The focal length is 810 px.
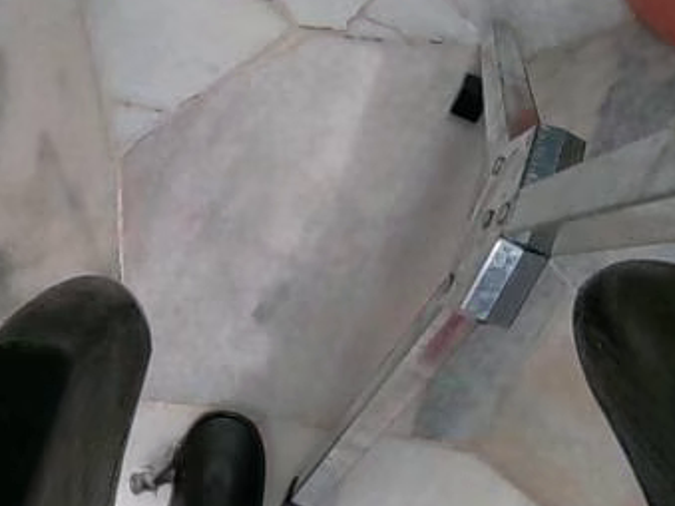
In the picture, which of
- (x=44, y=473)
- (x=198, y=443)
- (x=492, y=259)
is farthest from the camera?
(x=198, y=443)

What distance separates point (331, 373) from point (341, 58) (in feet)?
0.803

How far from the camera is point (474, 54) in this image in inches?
25.24

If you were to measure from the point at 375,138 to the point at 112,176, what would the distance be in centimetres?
20.8

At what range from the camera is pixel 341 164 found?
0.634 m

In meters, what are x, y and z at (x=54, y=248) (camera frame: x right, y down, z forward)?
(-0.224, -0.004, 0.619)

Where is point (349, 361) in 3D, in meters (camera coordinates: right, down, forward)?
(0.008, 0.084, 0.633)

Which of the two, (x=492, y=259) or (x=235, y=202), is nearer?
(x=492, y=259)

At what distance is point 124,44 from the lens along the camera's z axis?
62.5cm

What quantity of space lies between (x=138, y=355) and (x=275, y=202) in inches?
21.12

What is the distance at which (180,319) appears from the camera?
0.626 metres

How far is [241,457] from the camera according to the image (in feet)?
2.000

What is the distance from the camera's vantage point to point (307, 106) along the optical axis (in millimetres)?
633

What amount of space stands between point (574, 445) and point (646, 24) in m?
0.325

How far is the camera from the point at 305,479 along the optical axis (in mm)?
596

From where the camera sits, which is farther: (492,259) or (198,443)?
(198,443)

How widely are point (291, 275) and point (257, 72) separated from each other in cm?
16.1

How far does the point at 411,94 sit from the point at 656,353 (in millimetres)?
566

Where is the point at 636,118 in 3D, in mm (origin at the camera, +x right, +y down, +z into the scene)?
(224, -102, 647)

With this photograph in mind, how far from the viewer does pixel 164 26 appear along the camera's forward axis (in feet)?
2.058

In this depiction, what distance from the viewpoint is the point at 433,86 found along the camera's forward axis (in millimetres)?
639

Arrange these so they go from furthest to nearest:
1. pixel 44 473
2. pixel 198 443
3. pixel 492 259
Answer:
pixel 198 443
pixel 492 259
pixel 44 473

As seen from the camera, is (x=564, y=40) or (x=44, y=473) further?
(x=564, y=40)
